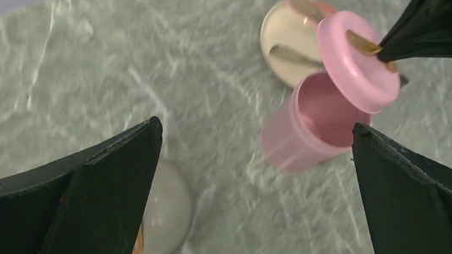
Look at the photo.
<question>Camera-to-lid at pixel column 360, row 76 range? Answer in centimetres. No need to be exact. Format: JSON</question>
<answer>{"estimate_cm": 30}</answer>
<question>Looking at the image, is the lid at pixel column 360, row 76 situated on the gripper's left or right? Format: JSON</question>
<answer>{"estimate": "right"}</answer>
